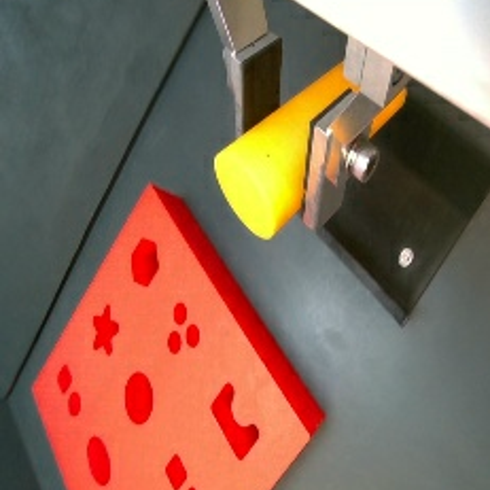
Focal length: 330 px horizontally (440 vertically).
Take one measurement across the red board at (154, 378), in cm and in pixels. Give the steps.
True span ≈ 24.7 cm
Edge pixels: (52, 446), (256, 312)
Span in pixels = sqrt((256 - 52)^2 + (446 - 312)^2) = 244 px
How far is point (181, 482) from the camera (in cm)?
29.1
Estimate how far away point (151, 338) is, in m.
0.309
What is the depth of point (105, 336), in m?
0.346
